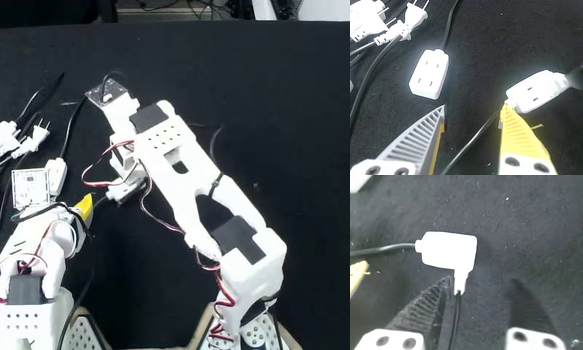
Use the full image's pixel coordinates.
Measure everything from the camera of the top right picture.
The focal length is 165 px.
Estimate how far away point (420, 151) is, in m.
0.08
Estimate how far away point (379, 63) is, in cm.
18.6
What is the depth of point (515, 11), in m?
0.24
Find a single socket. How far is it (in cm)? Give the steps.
Position in the image: (535, 91)
Edges: (528, 77), (543, 104)
Apparent size = √((543 − 528)² + (104 − 77)²) = 31 px
Actual size ≈ 3.0 cm
Distance from the camera = focal length × actual size ÷ apparent size = 165 × 3.0 ÷ 31 = 16.0 cm
